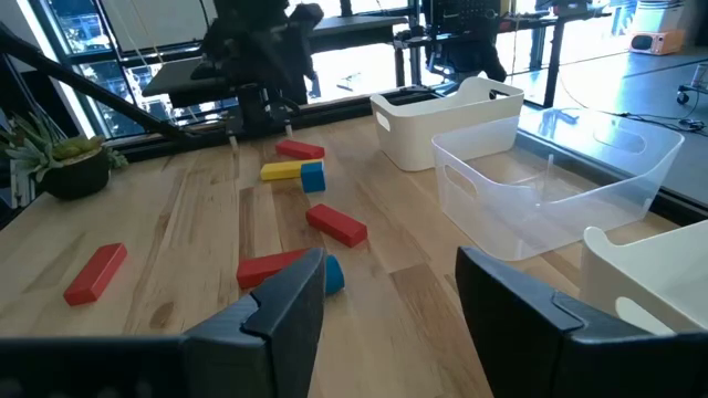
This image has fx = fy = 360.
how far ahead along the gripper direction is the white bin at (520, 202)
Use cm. The gripper's remaining advance to be level with the white bin at (520, 202) is 17.0 centimeters.
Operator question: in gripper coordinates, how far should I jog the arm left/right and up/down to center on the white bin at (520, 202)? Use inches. The alignment correction needed for the white bin at (520, 202) in the gripper's own frame is 4.6 inches right and 1.8 inches down.
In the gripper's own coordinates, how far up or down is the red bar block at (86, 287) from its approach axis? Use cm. The up/down offset of the red bar block at (86, 287) from the tool axis, in the end effector's frame, is 13.8 centimeters down.
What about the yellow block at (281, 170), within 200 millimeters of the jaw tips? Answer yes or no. No.
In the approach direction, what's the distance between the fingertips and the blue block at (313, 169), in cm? Along where the gripper points, the separation between its tips and the blue block at (313, 169) is 36.2 centimeters.
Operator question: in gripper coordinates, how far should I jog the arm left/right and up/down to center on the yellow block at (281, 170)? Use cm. The in-plane displacement from the gripper axis to the yellow block at (281, 170) amounts to 12.3 centimeters left and 8.6 centimeters down.
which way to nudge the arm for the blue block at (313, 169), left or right Relative to the end effector, the blue block at (313, 169) falls on the left.
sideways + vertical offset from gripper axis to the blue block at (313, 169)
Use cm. Aligning the claw with the blue block at (313, 169) in the tool frame takes 7.1 centimeters left and 7.3 centimeters down.
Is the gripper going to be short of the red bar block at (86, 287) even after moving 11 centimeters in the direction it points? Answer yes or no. Yes.
